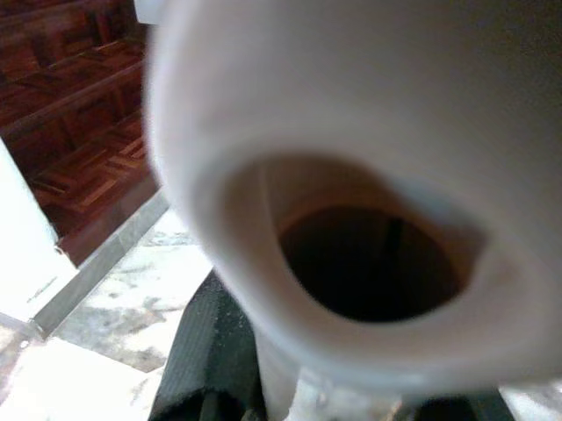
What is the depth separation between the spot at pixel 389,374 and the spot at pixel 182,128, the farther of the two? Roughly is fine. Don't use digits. Twenty-two millimetres
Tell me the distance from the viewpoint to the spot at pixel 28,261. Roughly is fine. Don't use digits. Seven hundred forty-eight millimetres
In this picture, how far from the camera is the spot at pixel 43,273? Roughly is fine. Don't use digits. Seven hundred eighty-seven millimetres
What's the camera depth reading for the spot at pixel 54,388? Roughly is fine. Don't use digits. Seven hundred sixty-eight millimetres
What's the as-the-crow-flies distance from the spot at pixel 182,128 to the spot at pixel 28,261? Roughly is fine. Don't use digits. Eight hundred sixty-five millimetres
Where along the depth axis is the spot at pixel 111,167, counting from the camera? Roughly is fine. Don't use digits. One thousand thirty-two millimetres
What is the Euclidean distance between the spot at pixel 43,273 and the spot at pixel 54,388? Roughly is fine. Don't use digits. Two hundred forty-nine millimetres
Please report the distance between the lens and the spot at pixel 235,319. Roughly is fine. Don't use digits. Sixty-two millimetres
